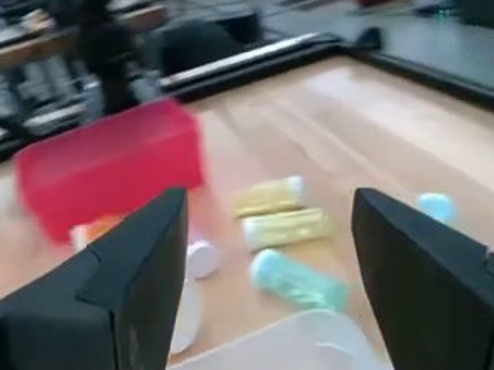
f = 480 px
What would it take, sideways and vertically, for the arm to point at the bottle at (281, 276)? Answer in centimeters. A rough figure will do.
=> 2 right / 15 down
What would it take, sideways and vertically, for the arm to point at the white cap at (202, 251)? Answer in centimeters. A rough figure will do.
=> 3 left / 16 down
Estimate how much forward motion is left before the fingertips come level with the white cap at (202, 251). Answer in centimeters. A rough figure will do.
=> 21
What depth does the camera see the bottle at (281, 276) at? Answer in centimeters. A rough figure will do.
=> 32
